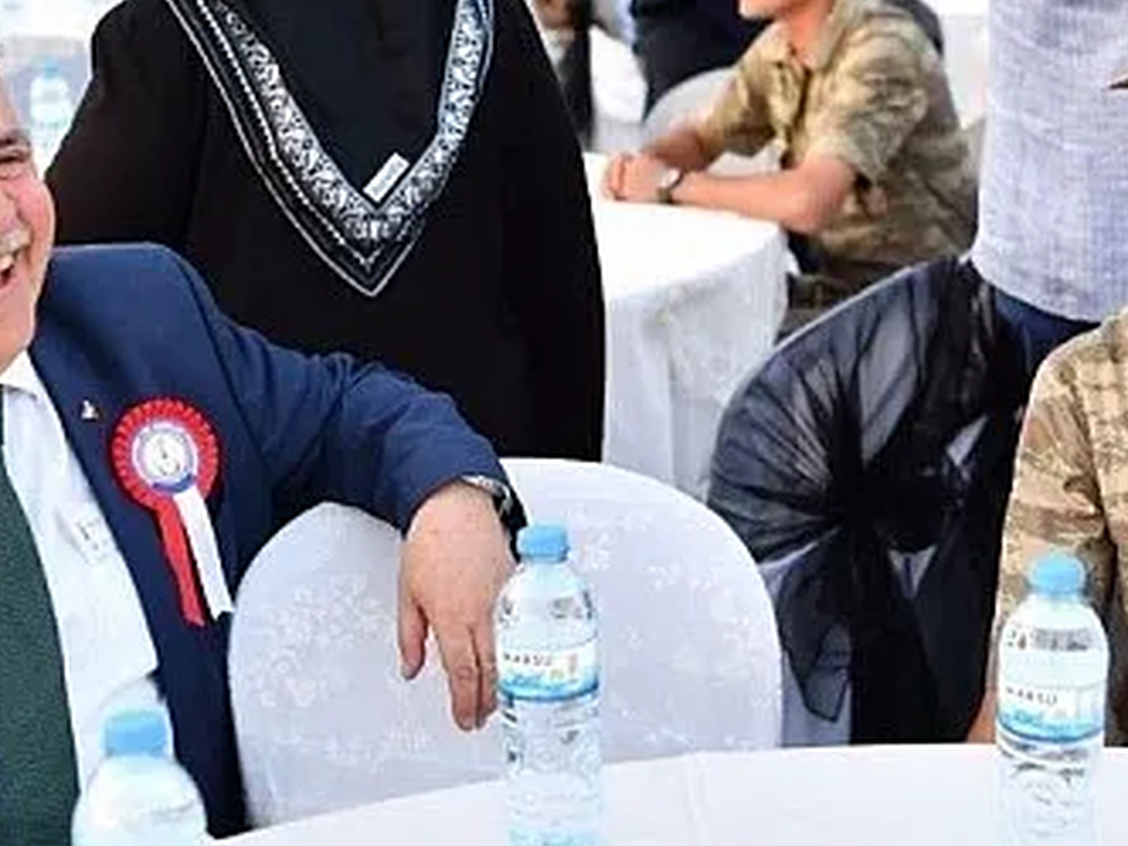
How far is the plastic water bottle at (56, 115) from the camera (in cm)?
476.2
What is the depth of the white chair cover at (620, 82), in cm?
708.2
